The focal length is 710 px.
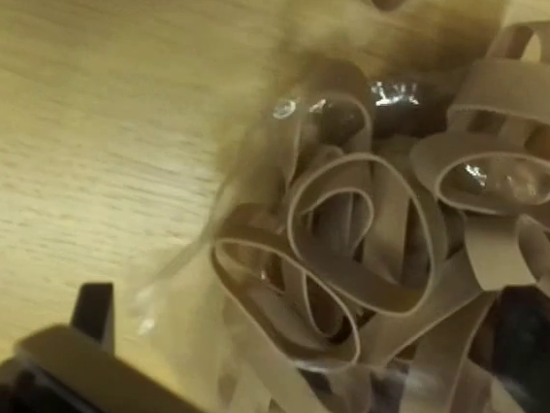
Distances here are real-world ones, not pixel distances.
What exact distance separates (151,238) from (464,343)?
10.8 centimetres

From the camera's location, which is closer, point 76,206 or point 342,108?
point 342,108

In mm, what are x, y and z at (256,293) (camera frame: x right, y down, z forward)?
(-6, 27, 221)

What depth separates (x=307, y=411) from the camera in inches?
8.80

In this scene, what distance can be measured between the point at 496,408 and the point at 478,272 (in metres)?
0.04

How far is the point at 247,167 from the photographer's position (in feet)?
0.77

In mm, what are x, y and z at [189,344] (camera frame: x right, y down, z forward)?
(-33, 53, 269)

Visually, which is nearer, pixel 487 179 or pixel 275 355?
pixel 487 179

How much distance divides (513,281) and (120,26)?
0.13 meters

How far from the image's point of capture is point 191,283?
10.16 inches

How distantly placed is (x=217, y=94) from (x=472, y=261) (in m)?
0.09

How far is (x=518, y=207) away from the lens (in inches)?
7.95

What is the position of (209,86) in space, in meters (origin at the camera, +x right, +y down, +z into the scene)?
(-0.021, -0.038, 0.222)

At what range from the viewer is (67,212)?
0.24 meters

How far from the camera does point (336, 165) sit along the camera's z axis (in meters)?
0.21

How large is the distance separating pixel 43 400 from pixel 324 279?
4.58 inches

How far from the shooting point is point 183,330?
0.881 ft

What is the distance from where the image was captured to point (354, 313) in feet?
0.70

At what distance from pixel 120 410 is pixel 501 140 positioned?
13.9 cm

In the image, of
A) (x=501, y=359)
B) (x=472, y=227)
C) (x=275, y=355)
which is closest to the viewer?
(x=501, y=359)

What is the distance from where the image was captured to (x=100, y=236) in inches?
9.81

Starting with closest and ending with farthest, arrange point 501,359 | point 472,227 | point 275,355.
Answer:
1. point 501,359
2. point 472,227
3. point 275,355

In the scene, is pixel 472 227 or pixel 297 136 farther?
pixel 297 136
